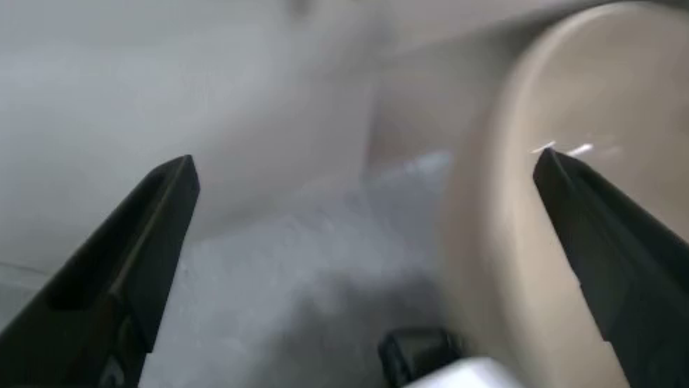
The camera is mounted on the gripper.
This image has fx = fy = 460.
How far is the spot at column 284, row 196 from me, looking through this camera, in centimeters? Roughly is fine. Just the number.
56
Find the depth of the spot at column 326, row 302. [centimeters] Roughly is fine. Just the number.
69
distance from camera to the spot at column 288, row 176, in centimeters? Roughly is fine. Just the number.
50
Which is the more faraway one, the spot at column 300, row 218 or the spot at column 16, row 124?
spot at column 300, row 218
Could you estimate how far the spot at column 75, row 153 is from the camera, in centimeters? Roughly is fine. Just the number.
30
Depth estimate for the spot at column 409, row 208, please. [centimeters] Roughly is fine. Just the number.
74
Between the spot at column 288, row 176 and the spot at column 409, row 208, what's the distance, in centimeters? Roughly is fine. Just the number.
29
